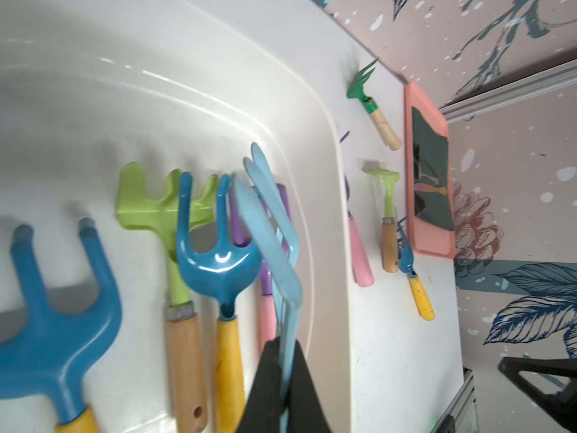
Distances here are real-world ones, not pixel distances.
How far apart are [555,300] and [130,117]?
0.924 metres

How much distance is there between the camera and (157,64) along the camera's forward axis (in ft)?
0.592

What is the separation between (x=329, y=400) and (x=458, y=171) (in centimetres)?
78.3

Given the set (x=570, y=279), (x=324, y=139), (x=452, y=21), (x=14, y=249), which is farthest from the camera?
(x=570, y=279)

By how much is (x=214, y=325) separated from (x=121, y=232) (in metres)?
0.105

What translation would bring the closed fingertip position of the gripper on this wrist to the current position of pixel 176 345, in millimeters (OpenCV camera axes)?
(-80, 40, 81)

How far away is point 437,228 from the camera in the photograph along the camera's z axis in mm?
620

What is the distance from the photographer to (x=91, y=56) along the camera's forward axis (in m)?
0.165

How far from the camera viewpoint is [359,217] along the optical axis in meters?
0.390

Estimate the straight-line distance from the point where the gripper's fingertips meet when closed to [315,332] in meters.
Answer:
0.161

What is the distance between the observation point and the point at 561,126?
605 mm

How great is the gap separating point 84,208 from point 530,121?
0.939 meters

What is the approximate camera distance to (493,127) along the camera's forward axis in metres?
0.699

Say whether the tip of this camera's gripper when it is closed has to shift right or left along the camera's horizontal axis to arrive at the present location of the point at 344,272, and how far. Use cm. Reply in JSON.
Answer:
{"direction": "right", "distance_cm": 5.4}

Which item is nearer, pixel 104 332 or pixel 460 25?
pixel 104 332

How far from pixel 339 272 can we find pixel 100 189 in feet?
0.661

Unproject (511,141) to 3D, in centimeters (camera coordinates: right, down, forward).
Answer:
(60.7, -19.1, 67.2)

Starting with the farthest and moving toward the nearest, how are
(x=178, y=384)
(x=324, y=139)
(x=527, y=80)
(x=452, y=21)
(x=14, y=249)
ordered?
(x=527, y=80) > (x=452, y=21) > (x=324, y=139) > (x=178, y=384) > (x=14, y=249)

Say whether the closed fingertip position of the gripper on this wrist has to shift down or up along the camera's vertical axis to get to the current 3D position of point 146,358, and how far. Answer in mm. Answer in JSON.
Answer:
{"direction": "down", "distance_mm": 49}

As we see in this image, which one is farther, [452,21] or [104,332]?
[452,21]

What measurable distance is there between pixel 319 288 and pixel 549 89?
0.814 m

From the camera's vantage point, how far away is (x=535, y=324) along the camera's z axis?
2.095 feet

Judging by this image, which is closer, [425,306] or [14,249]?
[14,249]

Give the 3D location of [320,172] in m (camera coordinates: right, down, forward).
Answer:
(0.032, -0.041, 0.242)

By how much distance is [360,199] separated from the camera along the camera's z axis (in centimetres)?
39.6

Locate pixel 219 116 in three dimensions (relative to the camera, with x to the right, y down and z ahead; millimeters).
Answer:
(-67, -91, 232)

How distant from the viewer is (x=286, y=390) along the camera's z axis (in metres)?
0.071
